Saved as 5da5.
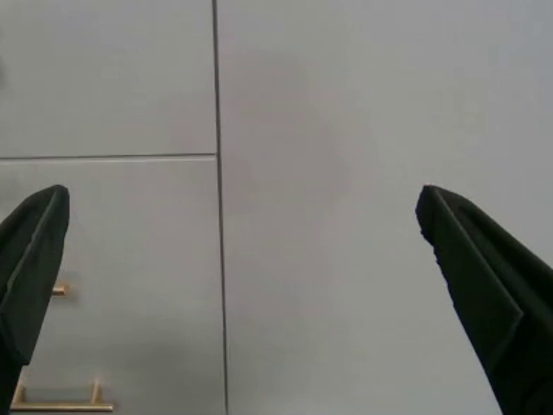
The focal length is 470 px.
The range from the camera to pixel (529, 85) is 32 cm.
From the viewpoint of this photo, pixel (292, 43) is 28 cm away.
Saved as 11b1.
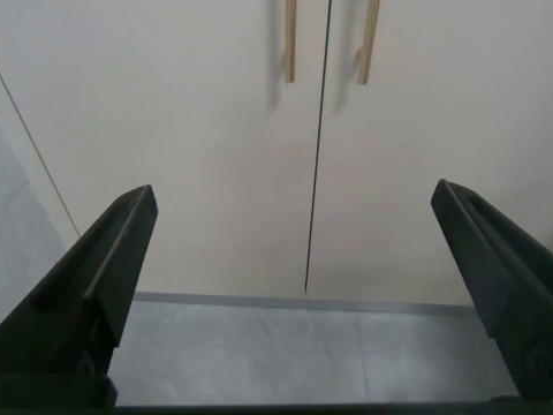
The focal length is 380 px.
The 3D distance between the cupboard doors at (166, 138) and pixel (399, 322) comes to 67 cm.
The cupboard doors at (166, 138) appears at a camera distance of 51 cm.
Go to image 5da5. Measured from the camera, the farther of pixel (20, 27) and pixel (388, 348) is pixel (388, 348).
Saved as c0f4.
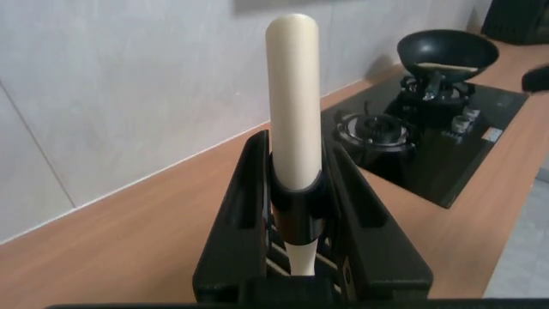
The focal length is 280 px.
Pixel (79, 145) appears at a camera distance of 52 cm.
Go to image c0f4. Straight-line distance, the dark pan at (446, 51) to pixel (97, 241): 112 cm.
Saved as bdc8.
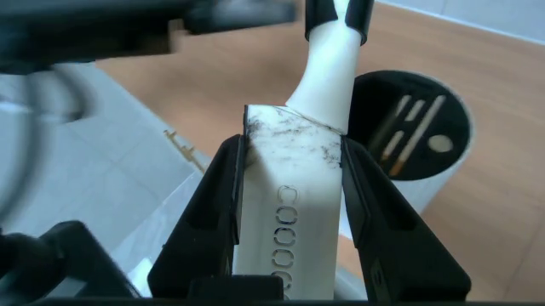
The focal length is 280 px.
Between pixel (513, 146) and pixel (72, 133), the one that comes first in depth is pixel (513, 146).
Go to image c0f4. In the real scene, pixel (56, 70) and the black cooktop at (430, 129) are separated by 83 cm, point to point.
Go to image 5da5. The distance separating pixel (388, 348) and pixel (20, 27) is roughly 48 cm.
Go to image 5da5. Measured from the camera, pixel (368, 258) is 42 cm away.
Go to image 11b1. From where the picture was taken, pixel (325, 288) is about 75 cm away.
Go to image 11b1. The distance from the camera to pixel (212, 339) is 84 cm.
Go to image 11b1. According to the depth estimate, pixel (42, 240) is 61 cm from the camera.
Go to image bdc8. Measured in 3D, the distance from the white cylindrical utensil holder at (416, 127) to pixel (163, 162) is 118 cm.
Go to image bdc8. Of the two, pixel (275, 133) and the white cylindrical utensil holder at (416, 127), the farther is the white cylindrical utensil holder at (416, 127).
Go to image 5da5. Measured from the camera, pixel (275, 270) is 43 cm away.
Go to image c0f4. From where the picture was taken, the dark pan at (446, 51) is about 93 cm away.
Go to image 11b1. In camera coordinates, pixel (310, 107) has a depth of 48 cm.
